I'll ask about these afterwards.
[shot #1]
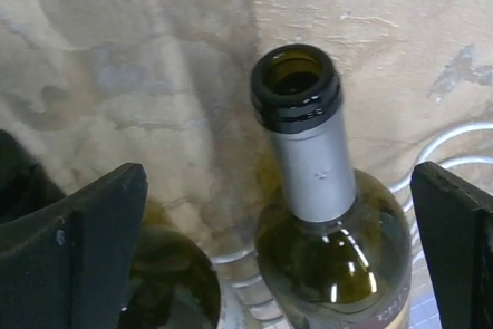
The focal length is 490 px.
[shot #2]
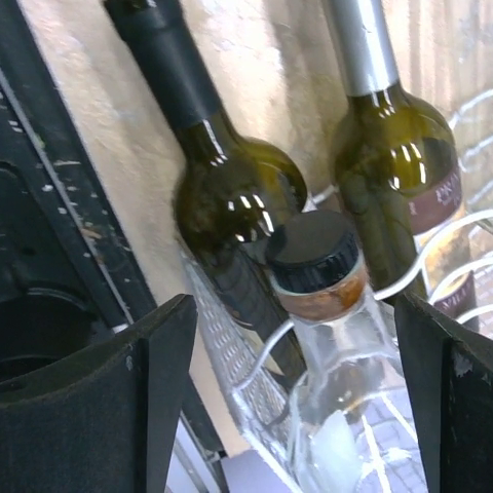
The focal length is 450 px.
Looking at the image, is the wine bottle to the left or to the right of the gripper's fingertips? right
